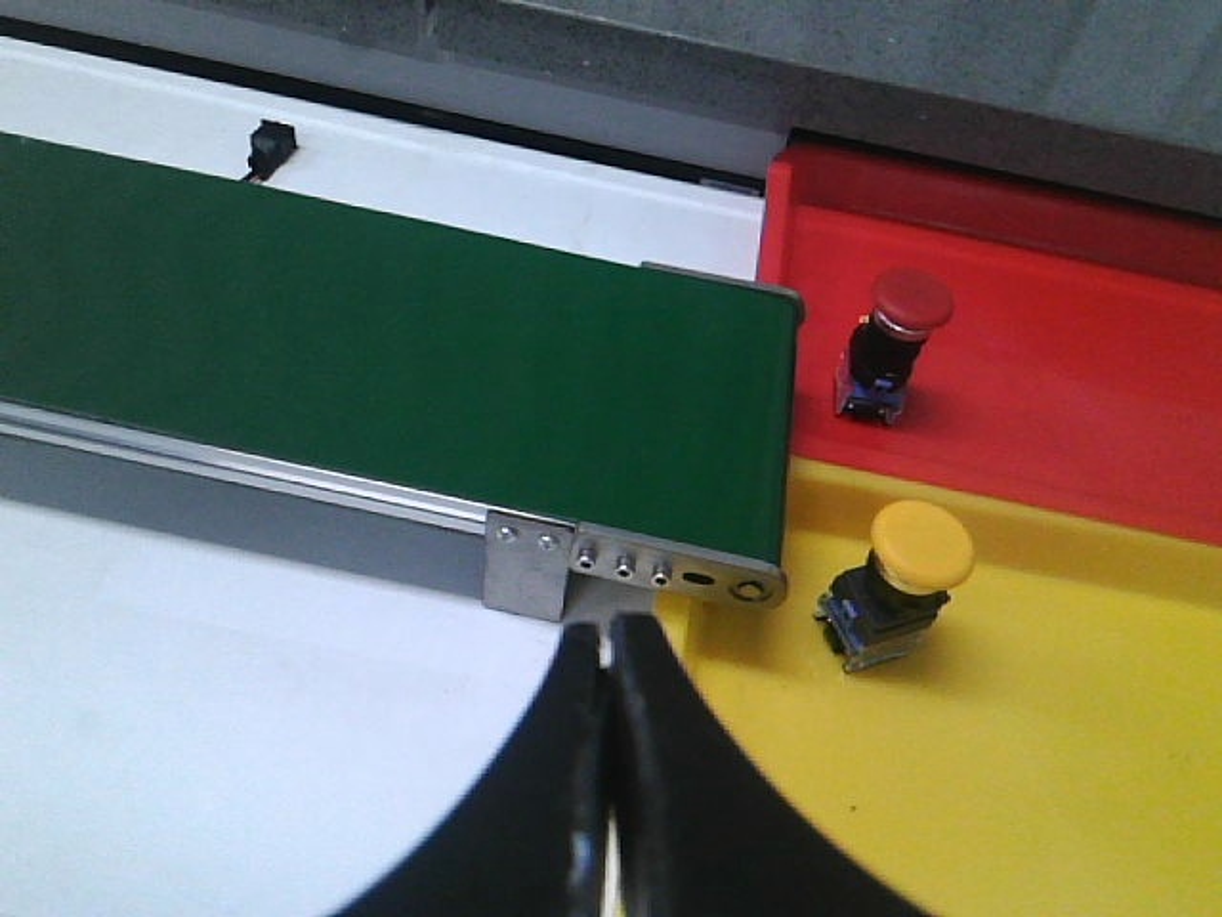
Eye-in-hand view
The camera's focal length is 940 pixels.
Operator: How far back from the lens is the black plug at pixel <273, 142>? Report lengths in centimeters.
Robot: 56.0 centimeters
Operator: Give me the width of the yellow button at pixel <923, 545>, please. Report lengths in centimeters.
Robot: 3.6 centimeters
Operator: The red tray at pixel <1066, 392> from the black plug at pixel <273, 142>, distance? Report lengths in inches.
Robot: 18.6 inches
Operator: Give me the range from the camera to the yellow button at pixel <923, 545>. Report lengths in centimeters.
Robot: 34.6 centimeters
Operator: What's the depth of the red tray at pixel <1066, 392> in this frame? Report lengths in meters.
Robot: 0.513 meters
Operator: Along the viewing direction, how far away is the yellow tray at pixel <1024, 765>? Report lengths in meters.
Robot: 0.376 meters
